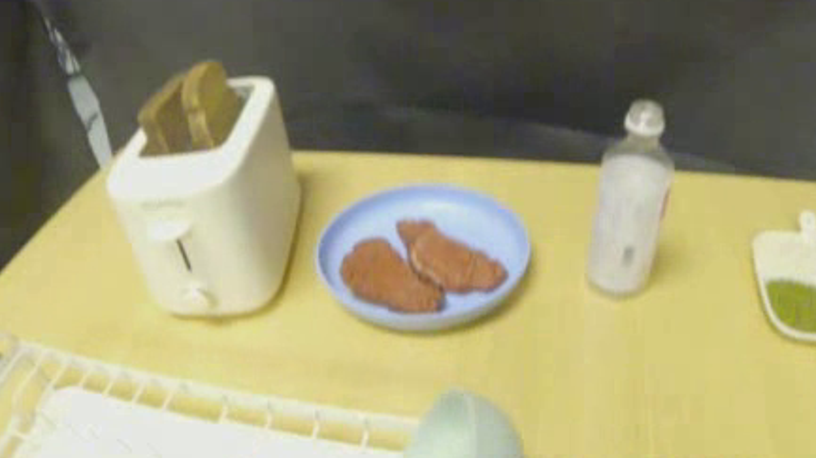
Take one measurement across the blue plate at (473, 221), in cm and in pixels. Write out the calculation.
Real size ~ 20.2 cm
Edges: (317, 258), (528, 258)
Apparent size = 528 - 317 = 211 px
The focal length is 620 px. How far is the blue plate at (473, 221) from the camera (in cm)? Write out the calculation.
Distance = focal length * real size / apparent size = 620 * 20.2 / 211 = 59.4 cm
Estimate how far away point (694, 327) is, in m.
0.506
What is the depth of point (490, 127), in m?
0.869
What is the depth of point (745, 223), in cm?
62.0
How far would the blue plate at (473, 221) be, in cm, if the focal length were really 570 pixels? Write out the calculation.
Distance = focal length * real size / apparent size = 570 * 20.2 / 211 = 54.6 cm
